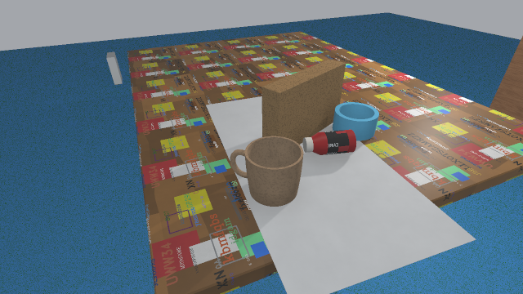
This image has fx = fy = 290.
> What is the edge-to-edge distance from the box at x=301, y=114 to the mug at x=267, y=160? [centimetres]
4.4cm
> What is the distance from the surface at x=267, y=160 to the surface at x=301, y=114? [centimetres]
12.9cm
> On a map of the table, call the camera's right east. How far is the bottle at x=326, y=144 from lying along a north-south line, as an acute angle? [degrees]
82 degrees
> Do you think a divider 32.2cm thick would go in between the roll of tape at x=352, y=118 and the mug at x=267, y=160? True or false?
false
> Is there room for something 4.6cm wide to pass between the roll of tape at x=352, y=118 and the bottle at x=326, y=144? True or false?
false
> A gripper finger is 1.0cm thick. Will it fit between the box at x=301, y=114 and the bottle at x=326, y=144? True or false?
true
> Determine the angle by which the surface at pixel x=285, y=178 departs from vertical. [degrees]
2 degrees
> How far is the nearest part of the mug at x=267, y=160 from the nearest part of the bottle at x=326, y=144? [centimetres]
6.8cm
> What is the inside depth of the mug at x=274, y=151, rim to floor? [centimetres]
7.2cm
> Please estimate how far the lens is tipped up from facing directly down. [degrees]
56 degrees
